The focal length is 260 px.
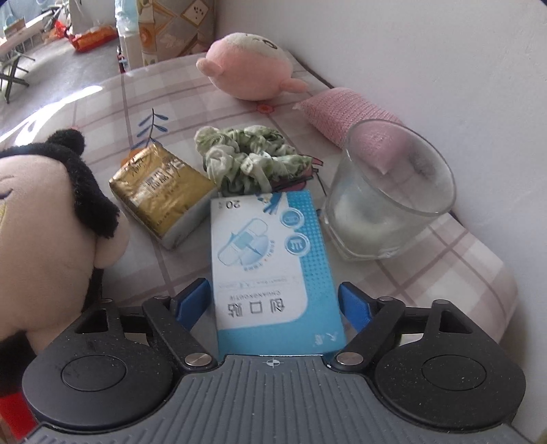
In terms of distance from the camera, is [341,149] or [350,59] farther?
[350,59]

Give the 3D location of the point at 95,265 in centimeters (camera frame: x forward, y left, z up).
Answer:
(10.8, 9.2, -2.1)

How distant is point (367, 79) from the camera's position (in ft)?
0.837

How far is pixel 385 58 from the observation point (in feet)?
0.716

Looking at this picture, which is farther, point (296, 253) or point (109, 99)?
point (109, 99)

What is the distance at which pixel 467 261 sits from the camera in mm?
169

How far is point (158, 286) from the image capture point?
5.94 inches

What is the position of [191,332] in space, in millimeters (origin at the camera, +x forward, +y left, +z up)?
(135, 48, -63)

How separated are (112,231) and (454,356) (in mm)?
146

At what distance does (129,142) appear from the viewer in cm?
21.2

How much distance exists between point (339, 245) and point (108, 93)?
1.057 feet

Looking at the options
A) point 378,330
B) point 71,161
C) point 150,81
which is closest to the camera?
point 378,330

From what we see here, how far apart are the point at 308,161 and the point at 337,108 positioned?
0.081m

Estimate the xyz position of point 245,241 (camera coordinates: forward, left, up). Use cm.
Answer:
(14.6, 1.7, -0.9)

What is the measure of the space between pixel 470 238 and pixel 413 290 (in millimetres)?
90

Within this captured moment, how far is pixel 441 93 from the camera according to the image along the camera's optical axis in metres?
0.183

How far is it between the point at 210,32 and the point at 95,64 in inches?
48.08

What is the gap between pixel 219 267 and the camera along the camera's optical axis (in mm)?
132

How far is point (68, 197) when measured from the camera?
92 mm

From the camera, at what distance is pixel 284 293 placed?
0.405 feet

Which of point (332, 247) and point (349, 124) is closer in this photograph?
point (332, 247)

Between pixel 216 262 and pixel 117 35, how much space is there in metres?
2.192

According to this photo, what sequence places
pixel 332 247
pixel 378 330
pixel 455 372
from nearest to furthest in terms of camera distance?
pixel 455 372
pixel 378 330
pixel 332 247
